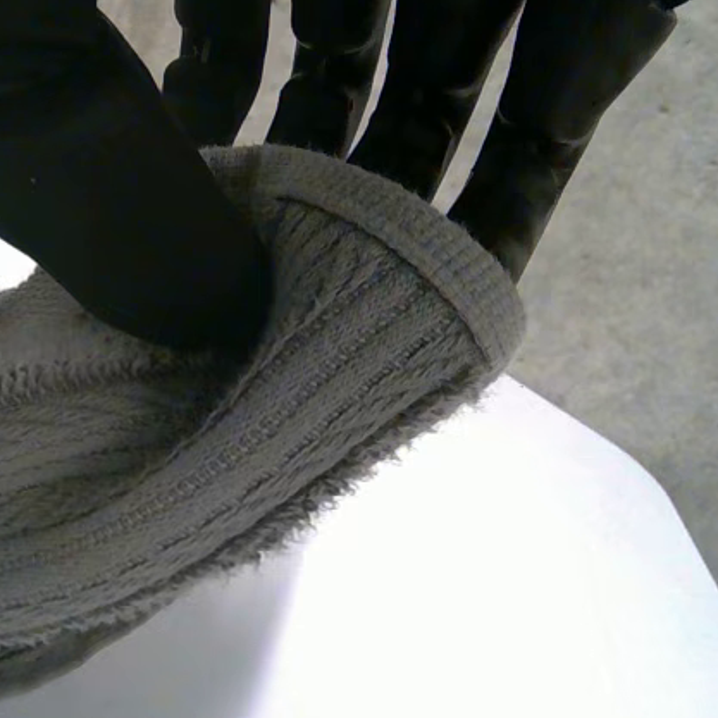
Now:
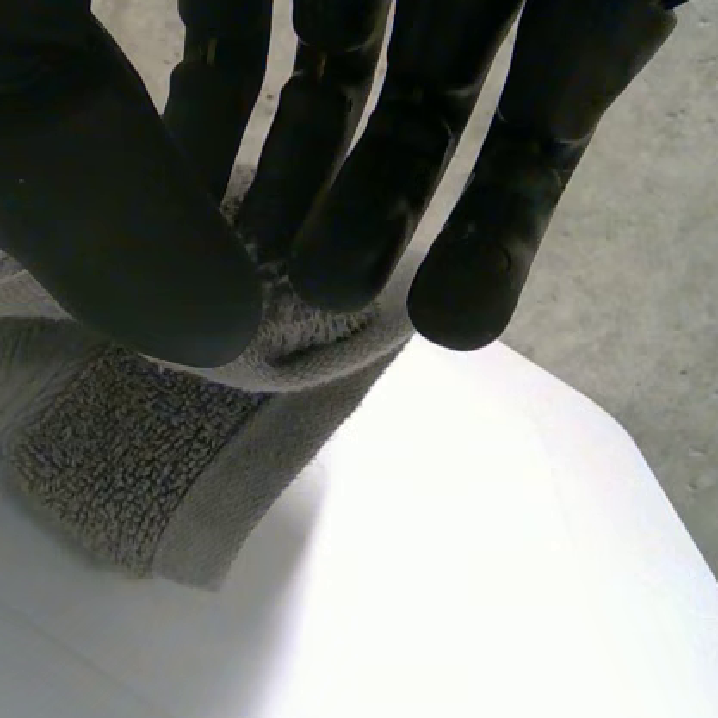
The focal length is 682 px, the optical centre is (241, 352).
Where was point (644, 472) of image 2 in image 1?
[680, 536]
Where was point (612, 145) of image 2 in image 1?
[649, 191]
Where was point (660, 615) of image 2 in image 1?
out of view
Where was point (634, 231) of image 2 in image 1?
[672, 280]
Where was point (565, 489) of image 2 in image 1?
[596, 568]
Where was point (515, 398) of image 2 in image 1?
[544, 459]
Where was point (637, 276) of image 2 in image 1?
[675, 325]
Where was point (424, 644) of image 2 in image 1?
out of view
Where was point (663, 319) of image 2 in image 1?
[701, 370]
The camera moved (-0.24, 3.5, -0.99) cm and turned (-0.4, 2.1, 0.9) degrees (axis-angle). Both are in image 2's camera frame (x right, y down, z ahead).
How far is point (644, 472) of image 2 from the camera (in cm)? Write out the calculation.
In image 1: (680, 536)
Lens distortion: small
Without the rotation = (680, 536) rotated by (0.4, -2.1, -0.9) degrees = (647, 520)
Disparity in y = 520 - 472 = 48 px
Pixels from centre = 520 - 352 = 168 px
Depth = (focal length · move down - pixels from centre · move ahead) / disparity = (682 · 3.5 - 168 · (-0.99)) / 48 = (2387 - (-166.32)) / 48 = 2553.32 / 48 = 53.2 cm
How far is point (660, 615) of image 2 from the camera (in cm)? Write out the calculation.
In image 1: out of view, so can't triangulate
Depth by eye ≈ 32.7 cm
